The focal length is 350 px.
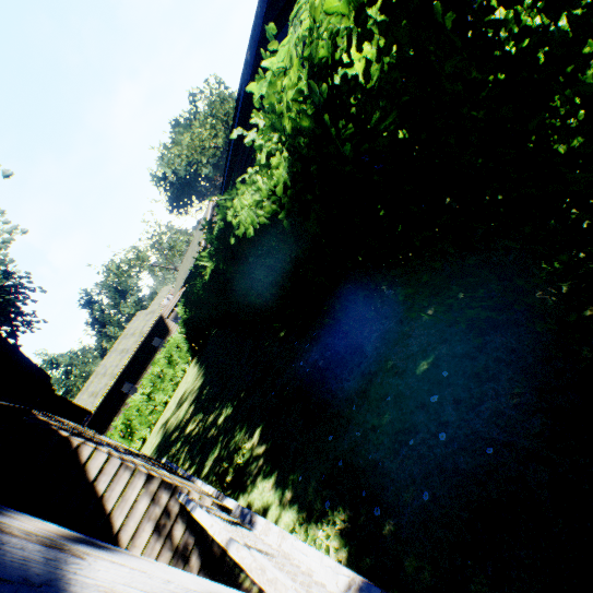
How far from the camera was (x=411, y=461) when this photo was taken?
3.54 m

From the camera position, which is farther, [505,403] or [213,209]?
[213,209]

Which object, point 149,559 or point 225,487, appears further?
point 225,487

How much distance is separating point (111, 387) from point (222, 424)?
27.6 metres

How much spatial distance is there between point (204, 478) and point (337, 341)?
5404mm

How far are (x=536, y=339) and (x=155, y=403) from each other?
25933 millimetres

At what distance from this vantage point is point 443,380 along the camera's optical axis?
376cm

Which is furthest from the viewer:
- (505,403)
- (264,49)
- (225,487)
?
(264,49)

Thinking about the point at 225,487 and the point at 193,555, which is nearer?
the point at 193,555

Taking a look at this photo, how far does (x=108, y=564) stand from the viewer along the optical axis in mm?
1282

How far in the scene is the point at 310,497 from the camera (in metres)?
4.66

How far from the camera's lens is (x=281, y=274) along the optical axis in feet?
18.3

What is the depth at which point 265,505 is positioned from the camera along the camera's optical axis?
18.3ft

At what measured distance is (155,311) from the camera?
36.7 m

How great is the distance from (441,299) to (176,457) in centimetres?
1313

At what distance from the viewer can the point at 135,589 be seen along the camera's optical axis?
1.29m

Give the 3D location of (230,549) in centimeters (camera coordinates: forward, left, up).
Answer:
(320, 59, -231)

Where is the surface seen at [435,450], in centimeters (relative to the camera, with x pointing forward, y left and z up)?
(336, -135, -149)

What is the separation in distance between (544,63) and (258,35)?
9559 mm

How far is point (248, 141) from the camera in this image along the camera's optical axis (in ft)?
9.92

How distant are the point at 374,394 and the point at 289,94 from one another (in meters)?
3.80

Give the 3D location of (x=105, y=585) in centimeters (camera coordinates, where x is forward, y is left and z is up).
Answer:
(126, 68, -103)

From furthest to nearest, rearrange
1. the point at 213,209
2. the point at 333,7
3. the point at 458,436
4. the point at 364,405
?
the point at 213,209 > the point at 364,405 > the point at 458,436 > the point at 333,7
